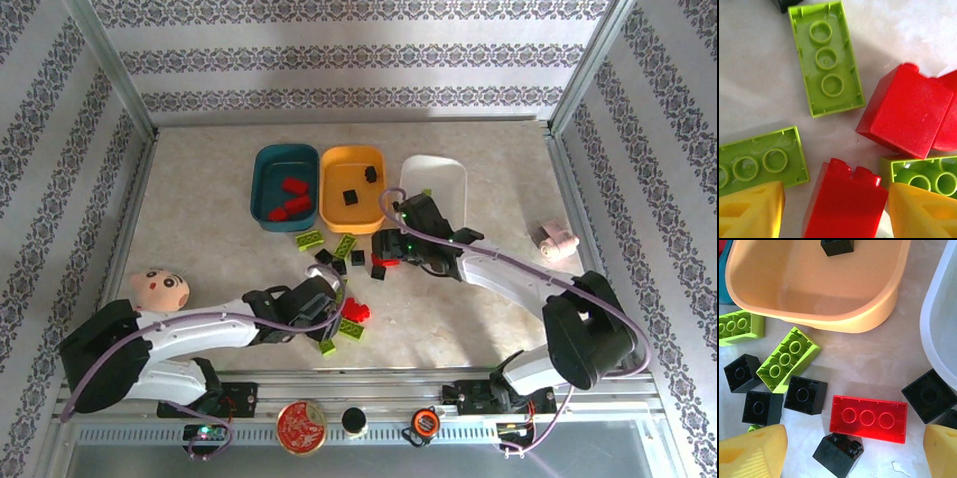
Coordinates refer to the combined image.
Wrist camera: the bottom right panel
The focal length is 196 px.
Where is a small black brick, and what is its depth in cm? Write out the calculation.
Location: (839, 453)
Edges: (820, 442), (855, 464)
Apparent size = sqrt((855 - 820)^2 + (464 - 442)^2) = 41 px
True size: about 3.3 cm
Distance from the camera = focal length * true size / apparent size = 196 * 3.3 / 41 = 15.8 cm
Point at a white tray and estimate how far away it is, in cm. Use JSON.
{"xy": [953, 339], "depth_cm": 17.2}
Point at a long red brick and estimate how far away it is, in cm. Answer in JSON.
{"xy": [868, 418], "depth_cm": 16.3}
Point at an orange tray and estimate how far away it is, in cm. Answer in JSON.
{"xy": [819, 284], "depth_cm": 22.2}
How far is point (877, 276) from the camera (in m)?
0.204
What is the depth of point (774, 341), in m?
0.230
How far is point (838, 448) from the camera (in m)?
0.156
